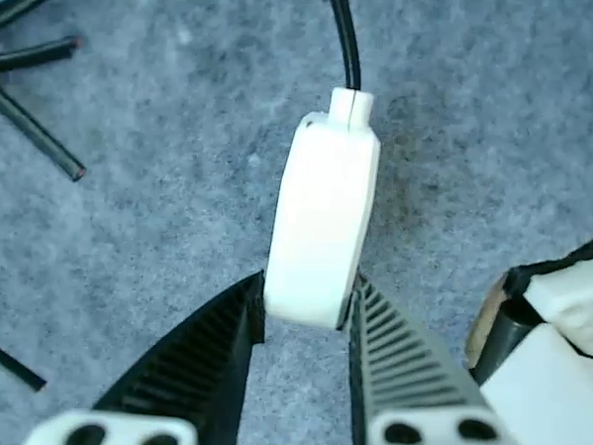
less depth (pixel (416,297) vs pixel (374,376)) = pixel (374,376)
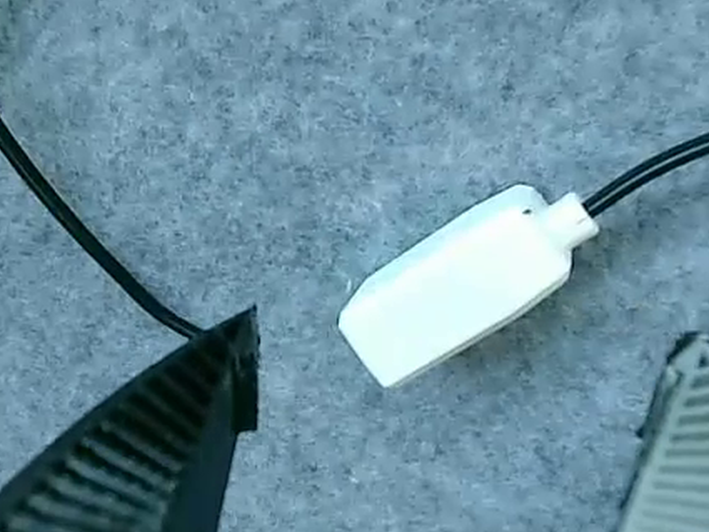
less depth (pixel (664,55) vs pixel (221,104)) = pixel (664,55)
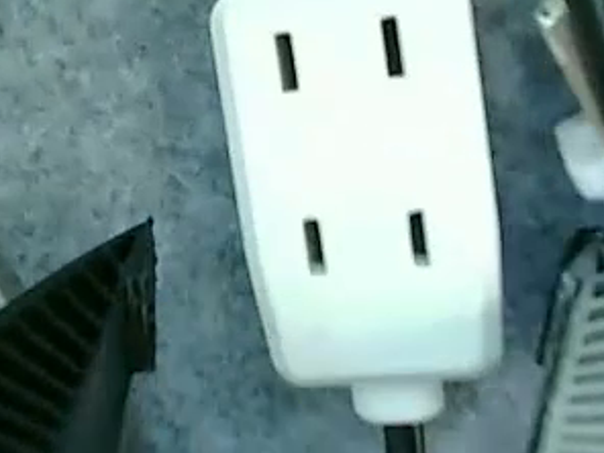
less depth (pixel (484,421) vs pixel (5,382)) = pixel (5,382)
